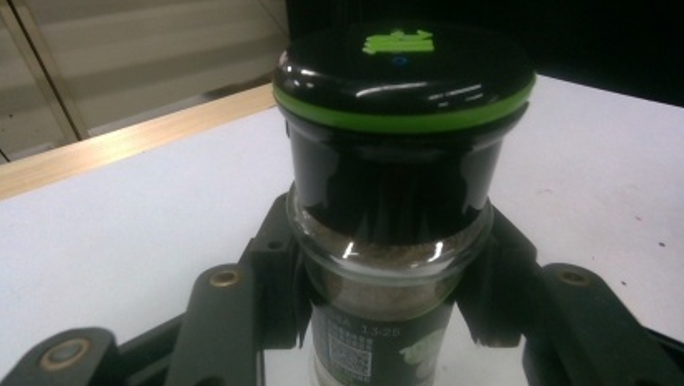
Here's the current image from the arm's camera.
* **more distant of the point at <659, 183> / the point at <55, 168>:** point at <55, 168>
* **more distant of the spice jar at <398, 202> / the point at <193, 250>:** point at <193, 250>
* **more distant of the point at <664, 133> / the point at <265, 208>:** point at <664, 133>
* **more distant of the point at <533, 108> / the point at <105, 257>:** point at <533, 108>
